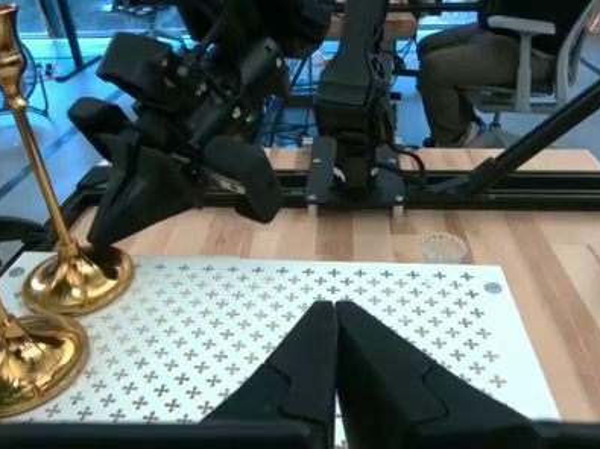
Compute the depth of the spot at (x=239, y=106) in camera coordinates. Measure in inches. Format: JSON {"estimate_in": 14.8}
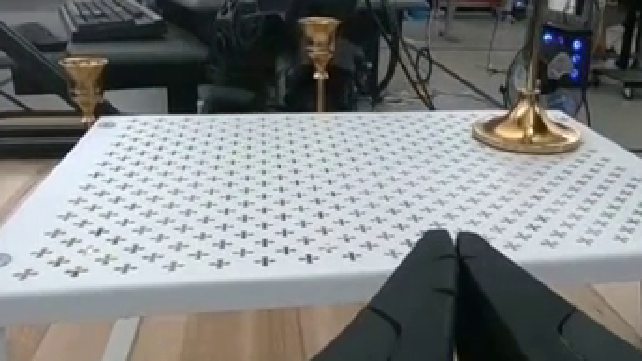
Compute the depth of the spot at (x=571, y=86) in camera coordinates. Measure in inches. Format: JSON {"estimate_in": 159.6}
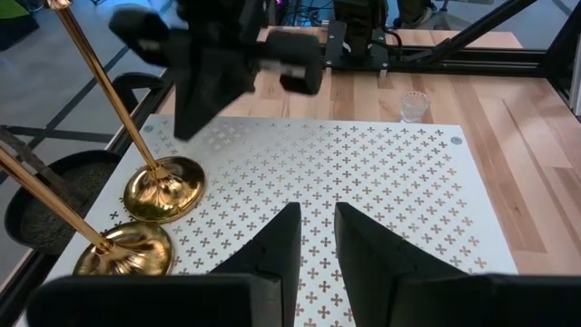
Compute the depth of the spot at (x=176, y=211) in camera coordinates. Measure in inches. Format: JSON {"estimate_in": 9.4}
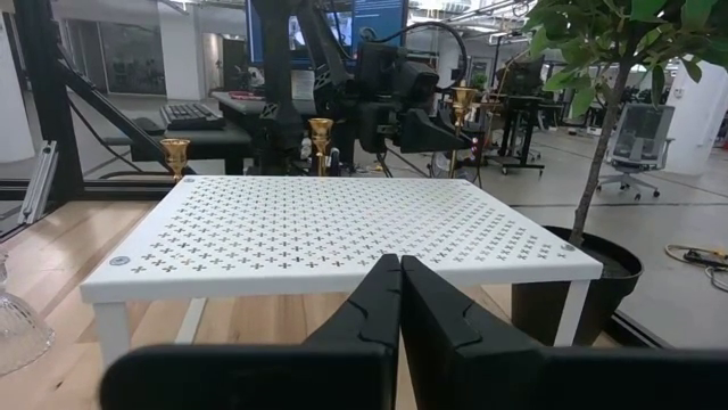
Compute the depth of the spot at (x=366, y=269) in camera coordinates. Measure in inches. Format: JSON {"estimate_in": 8.4}
